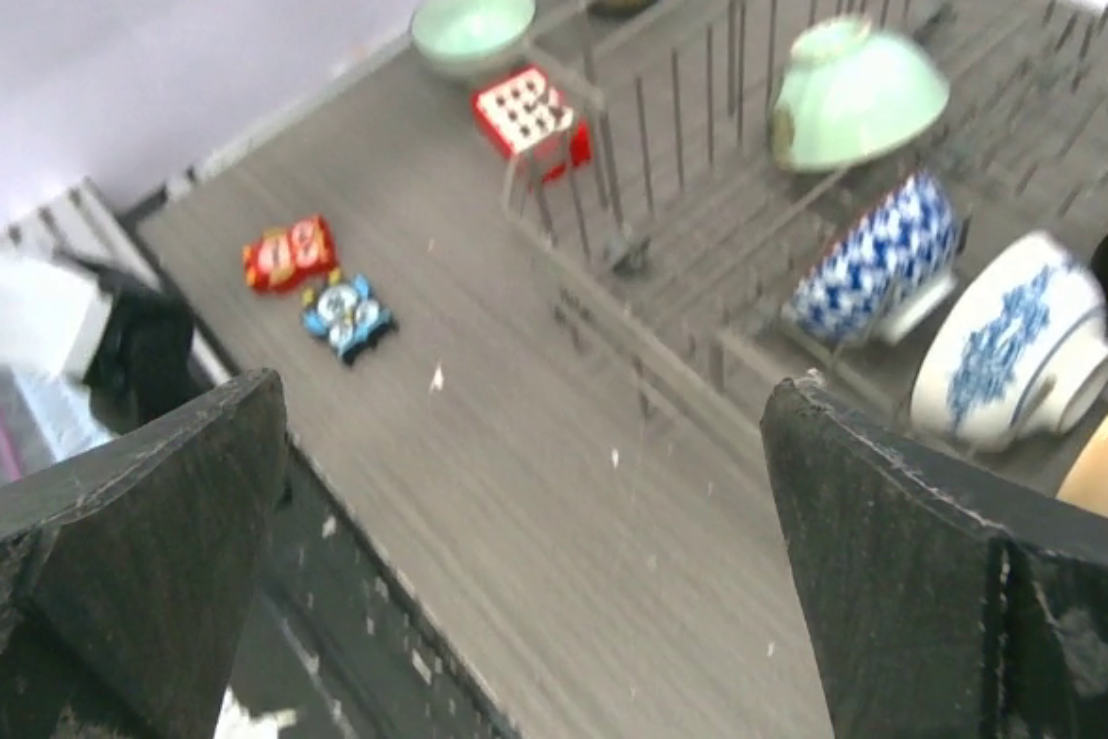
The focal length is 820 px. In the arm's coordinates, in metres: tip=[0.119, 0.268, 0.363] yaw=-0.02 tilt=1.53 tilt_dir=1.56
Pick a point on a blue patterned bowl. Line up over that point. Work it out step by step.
Blue patterned bowl: at (879, 281)
Where the gripper would land: (650, 733)
Error right in the image ≈ 0.144 m
Error up in the image ≈ 0.190 m
Image right, in the arm's axes = (cos(yaw), sin(yaw)) = (cos(-0.02), sin(-0.02)) = (1.000, -0.020)
Image up, in the arm's axes = (-sin(yaw), cos(yaw)) = (0.020, 1.000)
Move = error right · image right + error up · image up = 0.144 · (1.000, -0.020) + 0.190 · (0.020, 1.000) = (0.148, 0.187) m
Goal = tip + move = (0.119, 0.268) + (0.148, 0.187) = (0.267, 0.455) m
Length of the move = √(0.148² + 0.187²) = 0.238 m
Lined up before moving (within 0.02 m)? 0.238 ≥ 0.02, so no
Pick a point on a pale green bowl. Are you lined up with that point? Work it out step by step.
Pale green bowl: at (862, 98)
Where the gripper would land: (650, 733)
Error right in the image ≈ 0.168 m
Error up in the image ≈ 0.324 m
Image right, in the arm's axes = (cos(yaw), sin(yaw)) = (cos(-0.02), sin(-0.02)) = (1.000, -0.020)
Image up, in the arm's axes = (-sin(yaw), cos(yaw)) = (0.020, 1.000)
Move = error right · image right + error up · image up = 0.168 · (1.000, -0.020) + 0.324 · (0.020, 1.000) = (0.174, 0.321) m
Goal = tip + move = (0.119, 0.268) + (0.174, 0.321) = (0.293, 0.589) m
Length of the move = √(0.174² + 0.321²) = 0.365 m
Lined up (within 0.02 m)? 0.365 ≥ 0.02, so no
